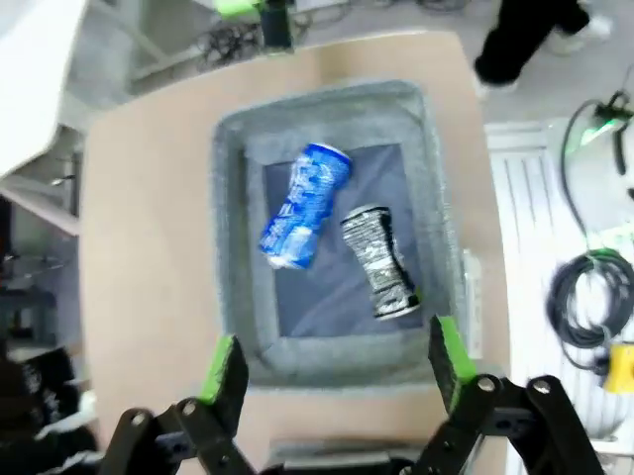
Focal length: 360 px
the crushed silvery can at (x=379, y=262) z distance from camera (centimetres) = 34.1
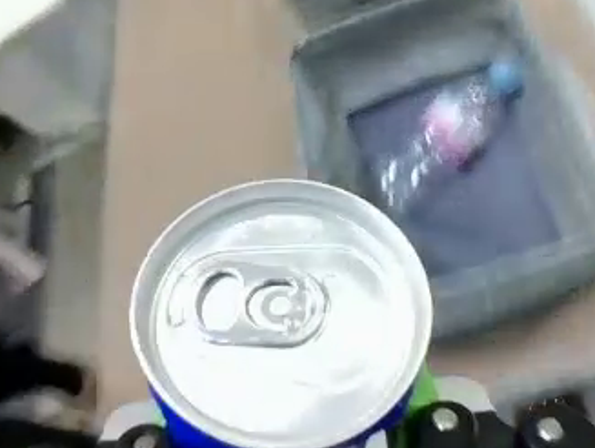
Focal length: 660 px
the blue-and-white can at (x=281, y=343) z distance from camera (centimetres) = 10.5
